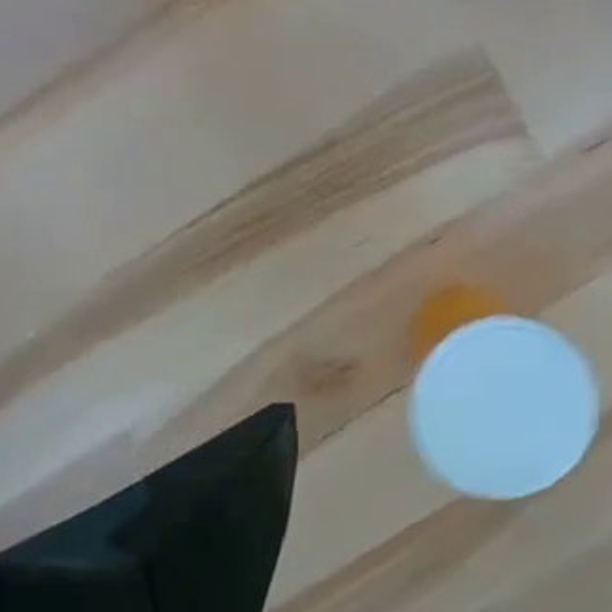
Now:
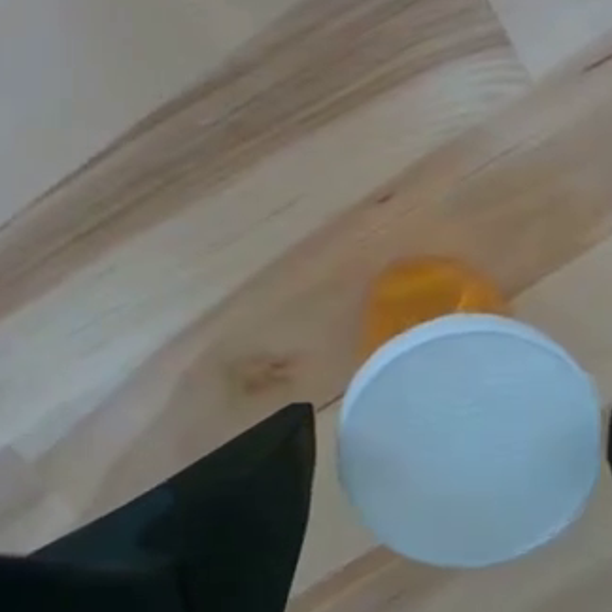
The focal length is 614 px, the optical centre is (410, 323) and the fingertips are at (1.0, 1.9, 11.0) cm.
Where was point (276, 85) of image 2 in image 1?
[355, 157]
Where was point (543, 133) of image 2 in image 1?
[553, 195]
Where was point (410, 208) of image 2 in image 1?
[455, 247]
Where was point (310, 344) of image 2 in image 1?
[370, 351]
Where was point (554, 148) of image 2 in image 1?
[562, 206]
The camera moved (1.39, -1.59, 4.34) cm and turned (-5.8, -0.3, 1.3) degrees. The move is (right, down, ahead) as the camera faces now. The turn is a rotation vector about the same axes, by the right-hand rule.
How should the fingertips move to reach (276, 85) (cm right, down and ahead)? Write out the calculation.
Same point in image 1: (355, 157)
Lens distortion: small
With the camera's turn undone = (355, 157) rotated by (5.8, 0.3, -1.3) degrees = (352, 90)
Disparity in x = 352 - 276 = 76 px
Pixels from centre = 352 - 410 = -58 px
Depth = (focal length * move right - pixels from centre * move ahead) / disparity = (614 * 1.39 - (-58) * 4.34) / 76 = (853.46 - (-251.72)) / 76 = 1105.18 / 76 = 14.5 cm
Right of the camera = (x - centre x) * depth / focal length = (276 - 410) * 14.5 / 614 = -3.2 cm
Down from the camera = (y - centre y) * depth / focal length = (85 - 323) * 14.5 / 614 = -5.6 cm
Offset = (right, down, depth) - fingertips = (-3.2, -5.6, 14.5) - (1.0, 1.9, 11.0) = (-4.2, -7.5, 3.5) cm
Would closing now pinch that exact spot? no
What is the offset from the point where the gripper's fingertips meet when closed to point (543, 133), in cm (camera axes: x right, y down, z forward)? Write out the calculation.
Same point in image 1: (553, 195)
Lens distortion: small
With the camera's turn undone = (553, 195) rotated by (5.8, 0.3, -1.3) degrees = (557, 125)
Disparity in x = 557 - 543 = 14 px
Pixels from centre = 557 - 410 = 147 px
Depth = (focal length * move right - pixels from centre * move ahead) / disparity = (614 * 1.39 - 147 * 4.34) / 14 = (853.46 - 637.98) / 14 = 215.48 / 14 = 15.4 cm
Right of the camera = (x - centre x) * depth / focal length = (543 - 410) * 15.4 / 614 = 3.3 cm
Down from the camera = (y - centre y) * depth / focal length = (133 - 323) * 15.4 / 614 = -4.8 cm
Offset = (right, down, depth) - fingertips = (3.3, -4.8, 15.4) - (1.0, 1.9, 11.0) = (2.3, -6.7, 4.4) cm
Would closing now pinch that exact spot? no
